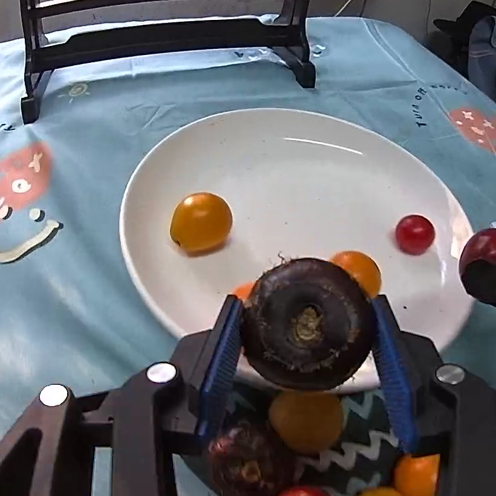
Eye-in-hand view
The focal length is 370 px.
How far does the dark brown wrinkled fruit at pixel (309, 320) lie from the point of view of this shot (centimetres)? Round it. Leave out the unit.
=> 11
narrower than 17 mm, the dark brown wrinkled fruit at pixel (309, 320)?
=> no
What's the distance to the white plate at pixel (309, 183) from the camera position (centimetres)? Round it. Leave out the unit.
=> 32
